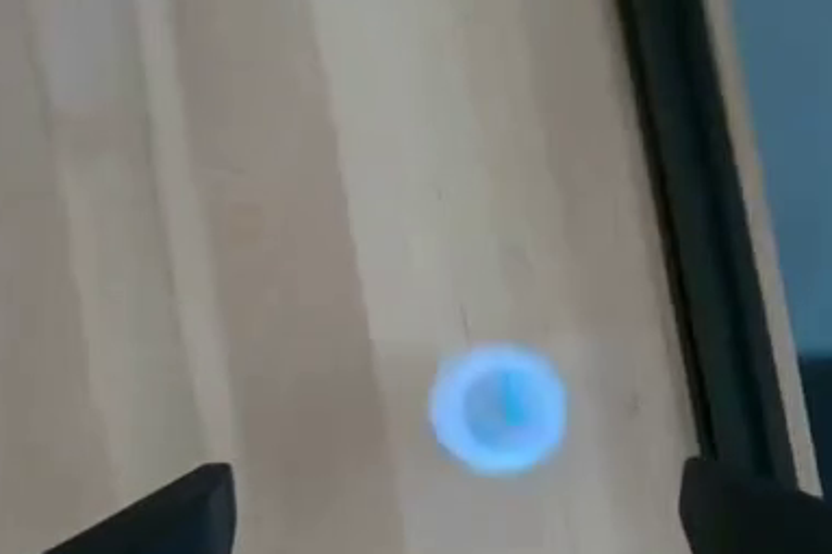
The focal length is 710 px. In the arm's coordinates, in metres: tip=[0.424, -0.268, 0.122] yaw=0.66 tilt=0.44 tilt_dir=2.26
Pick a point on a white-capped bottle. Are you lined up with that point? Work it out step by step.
White-capped bottle: at (500, 411)
Going straight down, the gripper lands at: (436, 466)
Gap right in the image ≈ 0.013 m
Gap up in the image ≈ 0.015 m
Image right, in the arm's axes = (cos(yaw), sin(yaw)) = (cos(0.66), sin(0.66)) = (0.790, 0.613)
Image up, in the arm's axes = (-sin(yaw), cos(yaw)) = (-0.613, 0.790)
Move = gap right × image right + gap up × image up = 0.013 × (0.790, 0.613) + 0.015 × (-0.613, 0.790) = (0.001, 0.020) m
Target = tip + move = (0.424, -0.268) + (0.001, 0.020) = (0.425, -0.248) m
Distance to move = √(0.001² + 0.020²) = 0.02002 m
Lined up (within 0.02 m)? 0.02002 ≥ 0.02, so no
